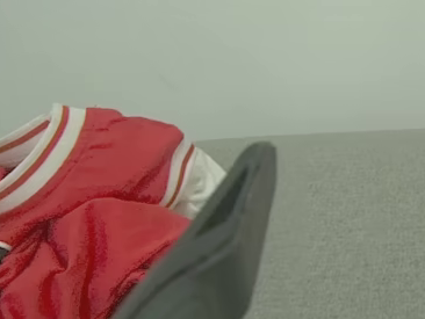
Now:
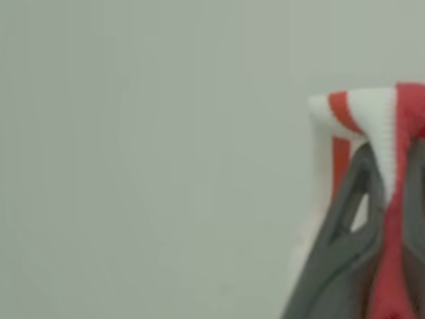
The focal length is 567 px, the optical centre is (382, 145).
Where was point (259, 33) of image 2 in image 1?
out of view
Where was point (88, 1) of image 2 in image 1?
out of view
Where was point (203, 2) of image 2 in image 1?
out of view
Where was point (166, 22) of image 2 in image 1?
out of view
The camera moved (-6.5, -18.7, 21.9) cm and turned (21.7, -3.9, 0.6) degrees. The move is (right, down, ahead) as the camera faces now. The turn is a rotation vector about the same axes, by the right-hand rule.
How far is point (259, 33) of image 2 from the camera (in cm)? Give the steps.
Same point in image 1: out of view, so can't triangulate
Depth by eye: about 39.6 cm
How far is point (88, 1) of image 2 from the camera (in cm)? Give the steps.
Same point in image 1: out of view, so can't triangulate
Depth by eye: about 38.2 cm
